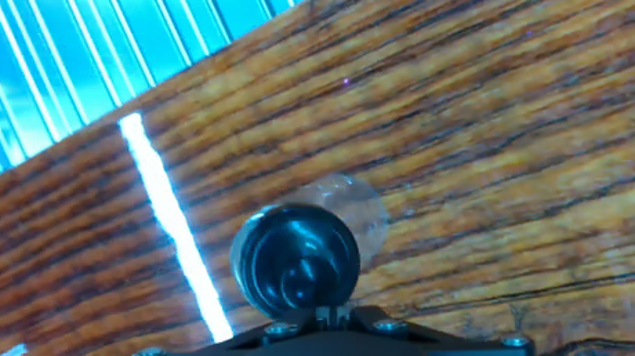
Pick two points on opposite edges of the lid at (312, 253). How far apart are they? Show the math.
Real span ≈ 7.0 cm
Opposite edges: (234, 271), (355, 244)
Span in pixels = √((355 − 234)² + (271 − 244)²) = 124 px
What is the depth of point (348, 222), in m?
0.400
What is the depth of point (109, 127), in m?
0.511
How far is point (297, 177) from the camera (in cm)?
44.8
